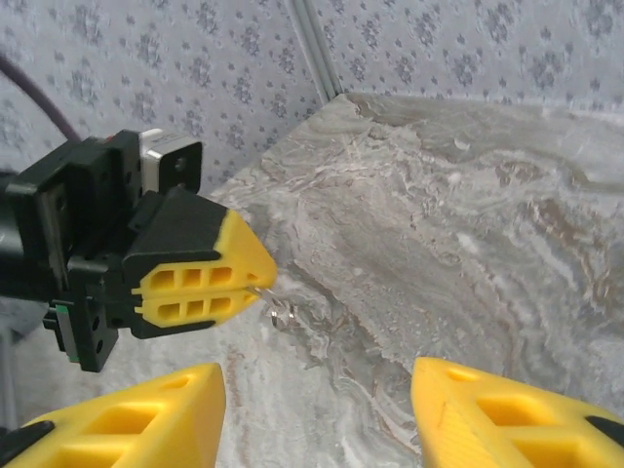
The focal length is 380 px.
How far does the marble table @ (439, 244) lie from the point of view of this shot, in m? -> The marble table @ (439, 244) sits about 0.393 metres away.
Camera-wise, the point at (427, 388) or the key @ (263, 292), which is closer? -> The closer one is the point at (427, 388).
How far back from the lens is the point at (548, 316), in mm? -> 298 millimetres.
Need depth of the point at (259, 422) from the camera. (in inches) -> 12.7 inches or so.
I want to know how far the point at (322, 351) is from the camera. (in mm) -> I'd estimate 351 millimetres.
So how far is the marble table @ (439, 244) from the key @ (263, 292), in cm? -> About 25.6 centimetres.
